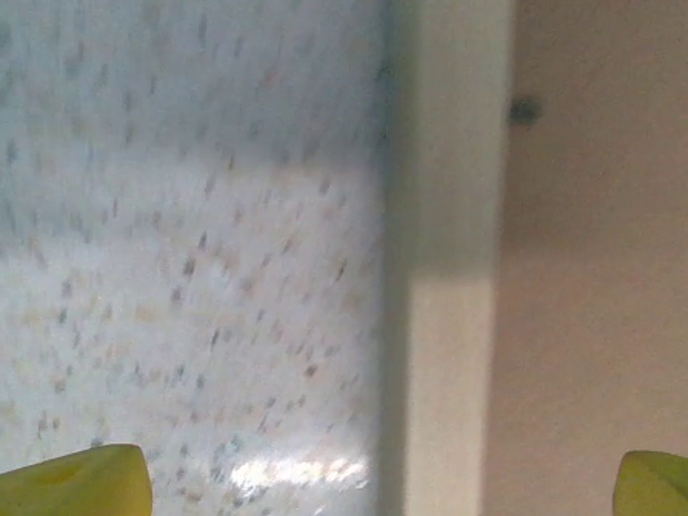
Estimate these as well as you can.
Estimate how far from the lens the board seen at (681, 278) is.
14.7 centimetres.
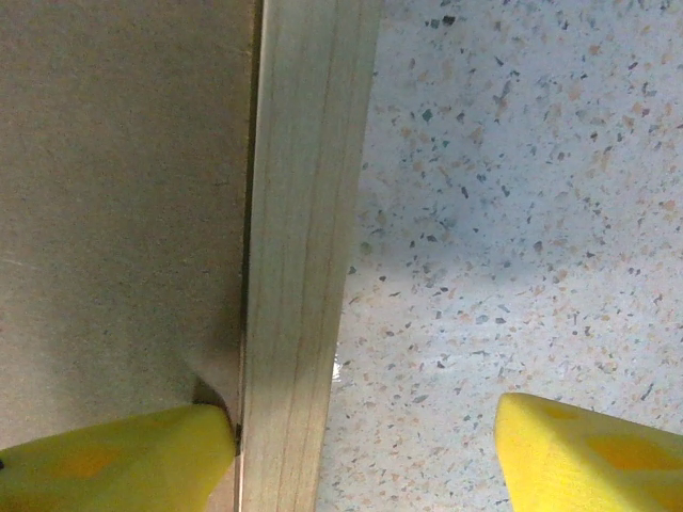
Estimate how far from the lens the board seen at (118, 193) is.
7.7 centimetres.
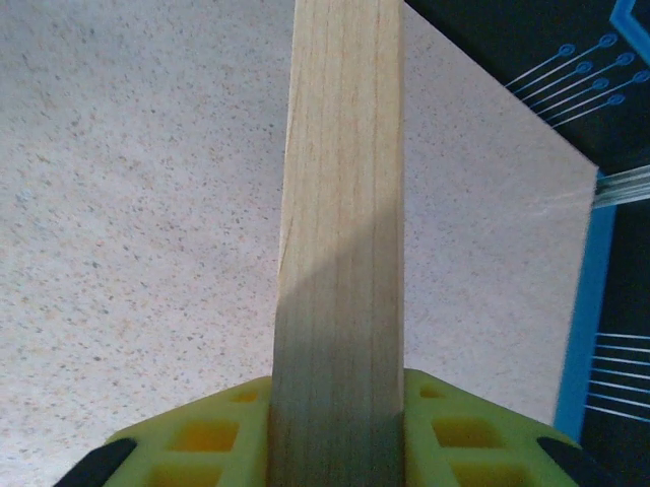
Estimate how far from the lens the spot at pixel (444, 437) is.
7.1 centimetres.
